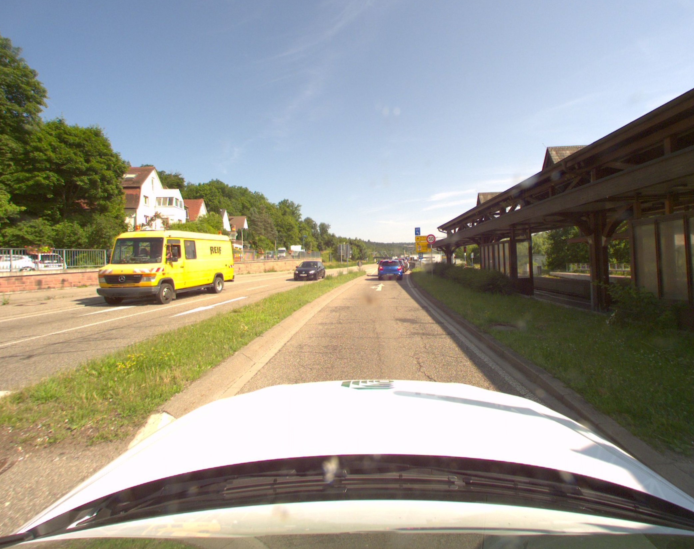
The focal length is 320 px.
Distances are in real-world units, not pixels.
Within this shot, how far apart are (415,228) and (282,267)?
16756mm

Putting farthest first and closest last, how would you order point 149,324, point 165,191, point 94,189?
point 165,191 > point 94,189 > point 149,324

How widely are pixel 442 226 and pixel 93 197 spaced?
33.8m

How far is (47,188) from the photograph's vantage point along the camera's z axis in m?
27.8

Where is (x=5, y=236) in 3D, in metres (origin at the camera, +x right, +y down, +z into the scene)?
(-26.72, -3.01, 26.80)

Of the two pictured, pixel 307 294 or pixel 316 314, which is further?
pixel 307 294

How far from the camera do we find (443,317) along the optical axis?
7955 millimetres

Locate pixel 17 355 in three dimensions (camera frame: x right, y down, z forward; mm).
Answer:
(-5123, 1238, 5416)

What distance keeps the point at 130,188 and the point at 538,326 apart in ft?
148

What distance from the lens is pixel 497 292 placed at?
1157cm

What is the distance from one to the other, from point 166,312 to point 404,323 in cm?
681

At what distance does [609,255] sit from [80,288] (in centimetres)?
2185

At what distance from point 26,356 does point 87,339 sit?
1.00m

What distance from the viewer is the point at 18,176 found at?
85.7 feet

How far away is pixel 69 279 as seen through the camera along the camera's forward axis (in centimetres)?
1746

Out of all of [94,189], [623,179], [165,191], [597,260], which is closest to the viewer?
[623,179]

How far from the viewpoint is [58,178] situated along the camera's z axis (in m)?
27.6

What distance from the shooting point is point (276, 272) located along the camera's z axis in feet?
113

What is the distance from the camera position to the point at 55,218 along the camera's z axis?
97.9 ft

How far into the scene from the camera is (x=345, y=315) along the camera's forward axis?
851cm

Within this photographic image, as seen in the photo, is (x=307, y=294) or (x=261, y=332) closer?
(x=261, y=332)

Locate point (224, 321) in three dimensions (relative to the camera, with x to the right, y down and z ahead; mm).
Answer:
(-2453, 917, 6777)

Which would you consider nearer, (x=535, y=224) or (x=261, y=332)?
(x=261, y=332)
